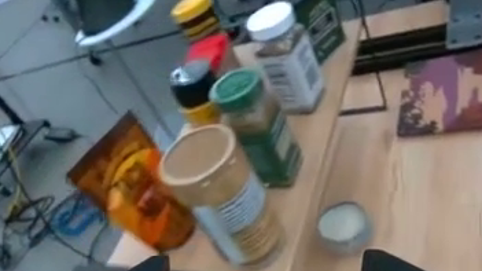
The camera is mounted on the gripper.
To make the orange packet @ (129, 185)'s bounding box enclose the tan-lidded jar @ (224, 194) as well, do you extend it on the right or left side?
Right.
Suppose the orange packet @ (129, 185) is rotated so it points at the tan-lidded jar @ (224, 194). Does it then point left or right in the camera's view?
Right.
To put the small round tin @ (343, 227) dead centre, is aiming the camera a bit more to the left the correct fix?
No.
